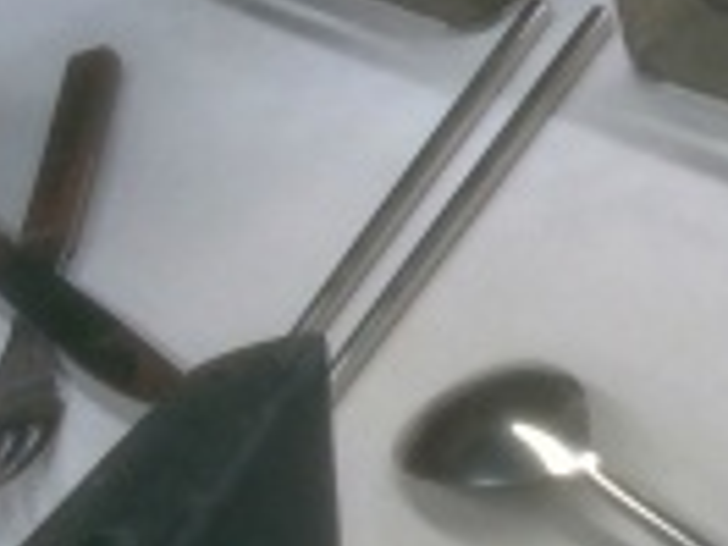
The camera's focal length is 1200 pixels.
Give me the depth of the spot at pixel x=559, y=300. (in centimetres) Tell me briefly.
The spot at pixel x=559, y=300 is at a depth of 27.0 centimetres.
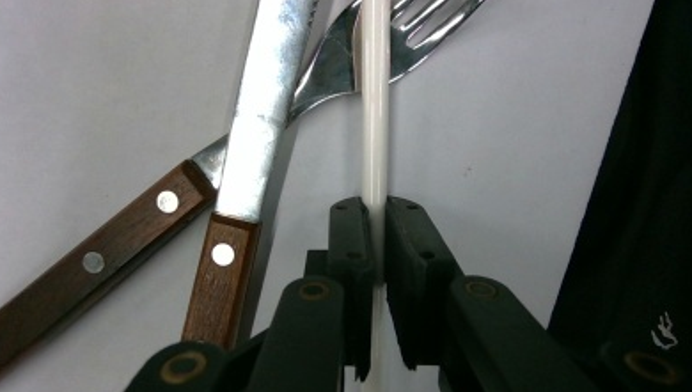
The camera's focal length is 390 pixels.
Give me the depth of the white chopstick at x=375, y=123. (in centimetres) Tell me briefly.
The white chopstick at x=375, y=123 is at a depth of 10.2 centimetres.
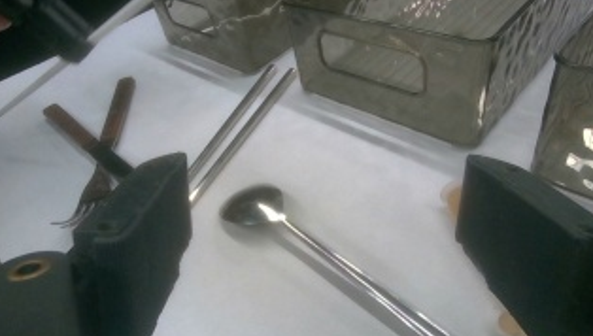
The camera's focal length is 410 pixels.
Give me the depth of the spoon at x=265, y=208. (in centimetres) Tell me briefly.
The spoon at x=265, y=208 is at a depth of 24.4 centimetres.
